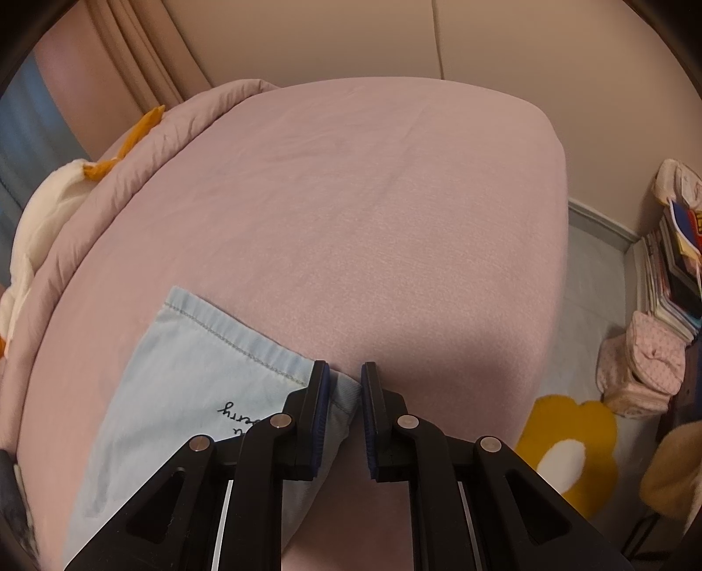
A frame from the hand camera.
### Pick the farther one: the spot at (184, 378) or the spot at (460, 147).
the spot at (460, 147)

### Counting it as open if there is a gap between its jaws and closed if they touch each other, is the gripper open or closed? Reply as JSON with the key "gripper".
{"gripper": "open"}

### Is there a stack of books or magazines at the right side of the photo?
Yes, there is.

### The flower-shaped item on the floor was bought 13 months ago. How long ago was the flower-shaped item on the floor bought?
It was bought 13 months ago.

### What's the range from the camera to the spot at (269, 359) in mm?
~118 mm

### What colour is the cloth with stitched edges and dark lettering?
The cloth is light blue.

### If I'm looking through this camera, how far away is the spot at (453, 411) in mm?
~94 mm

